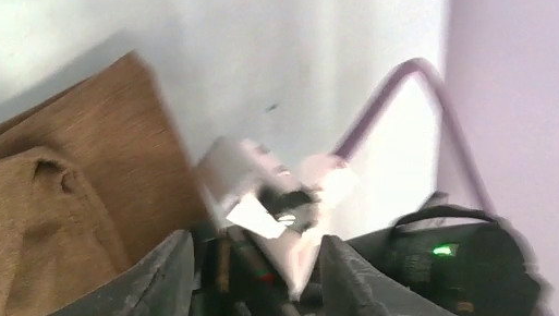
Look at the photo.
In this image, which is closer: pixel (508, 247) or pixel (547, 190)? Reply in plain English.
In the comparison between pixel (508, 247) and pixel (547, 190), the closer to the camera is pixel (508, 247).
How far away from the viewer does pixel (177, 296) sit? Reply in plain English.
As far as I can tell, pixel (177, 296) is 4.9 inches from the camera.
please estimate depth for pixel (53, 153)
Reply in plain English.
Seen from the camera, pixel (53, 153) lies at a depth of 7.9 inches.
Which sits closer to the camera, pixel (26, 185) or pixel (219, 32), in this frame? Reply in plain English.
Pixel (26, 185) and pixel (219, 32) differ in depth, and the closer of them is pixel (26, 185).
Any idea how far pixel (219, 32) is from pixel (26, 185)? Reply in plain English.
distance from pixel (219, 32) to pixel (26, 185) is roughly 5.8 inches
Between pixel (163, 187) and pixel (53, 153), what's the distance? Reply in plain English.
In the real scene, pixel (163, 187) and pixel (53, 153) are separated by 2.6 inches, point to point.
